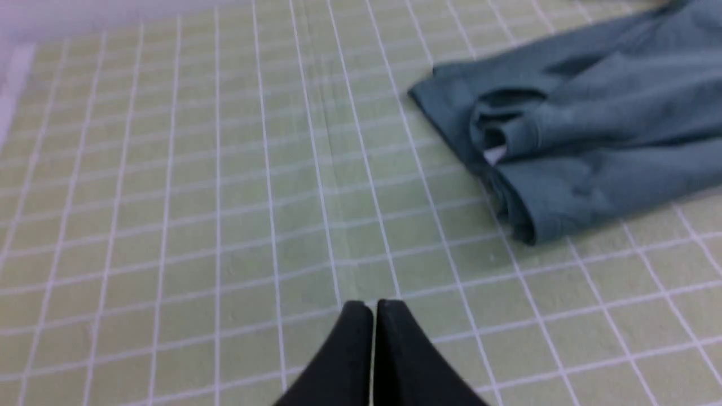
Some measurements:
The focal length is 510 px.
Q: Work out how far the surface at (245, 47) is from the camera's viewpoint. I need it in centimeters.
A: It's 61 cm away.
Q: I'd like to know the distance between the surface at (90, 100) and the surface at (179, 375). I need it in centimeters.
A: It's about 36 cm.
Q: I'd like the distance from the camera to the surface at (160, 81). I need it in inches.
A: About 23 in.
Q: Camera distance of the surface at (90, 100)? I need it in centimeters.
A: Around 58 cm.
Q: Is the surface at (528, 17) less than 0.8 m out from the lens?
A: Yes
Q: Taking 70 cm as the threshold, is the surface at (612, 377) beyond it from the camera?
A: No
